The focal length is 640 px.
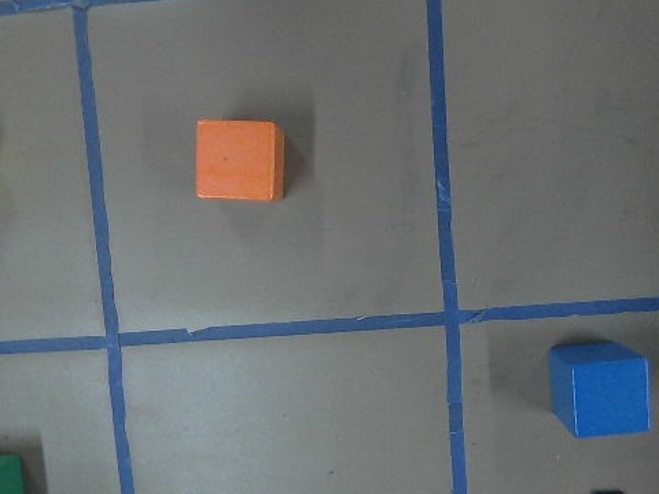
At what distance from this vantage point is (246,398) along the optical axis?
1.515 feet

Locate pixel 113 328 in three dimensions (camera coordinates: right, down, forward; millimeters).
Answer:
(-157, 59, 464)

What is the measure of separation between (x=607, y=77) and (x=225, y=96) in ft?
0.855

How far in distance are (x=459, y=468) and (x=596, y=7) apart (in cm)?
33.4

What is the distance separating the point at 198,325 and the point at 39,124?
0.180 m

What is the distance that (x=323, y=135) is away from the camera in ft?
1.468

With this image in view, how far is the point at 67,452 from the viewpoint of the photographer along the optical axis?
1.546 ft

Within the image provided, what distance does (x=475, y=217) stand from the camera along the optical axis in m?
0.445

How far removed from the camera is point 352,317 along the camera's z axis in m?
0.454

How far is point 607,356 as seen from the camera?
0.414 metres

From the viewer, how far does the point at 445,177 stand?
1.460ft

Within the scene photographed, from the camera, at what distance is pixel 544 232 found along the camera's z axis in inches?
17.45

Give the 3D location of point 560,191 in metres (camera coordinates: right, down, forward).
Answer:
(0.160, -0.038, 0.441)

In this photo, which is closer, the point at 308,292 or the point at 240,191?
the point at 240,191

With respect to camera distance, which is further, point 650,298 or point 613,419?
point 650,298

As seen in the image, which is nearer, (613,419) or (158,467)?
(613,419)

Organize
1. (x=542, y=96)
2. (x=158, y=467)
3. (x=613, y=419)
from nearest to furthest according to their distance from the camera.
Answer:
(x=613, y=419) < (x=542, y=96) < (x=158, y=467)

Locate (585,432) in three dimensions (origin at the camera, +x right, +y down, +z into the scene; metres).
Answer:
(0.165, 0.120, 0.403)

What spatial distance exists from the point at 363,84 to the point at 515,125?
0.355 ft

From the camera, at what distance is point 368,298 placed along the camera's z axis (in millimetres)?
453

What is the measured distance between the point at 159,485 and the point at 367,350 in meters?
0.185

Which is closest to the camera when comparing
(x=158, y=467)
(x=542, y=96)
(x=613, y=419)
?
(x=613, y=419)

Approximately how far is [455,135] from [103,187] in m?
0.249
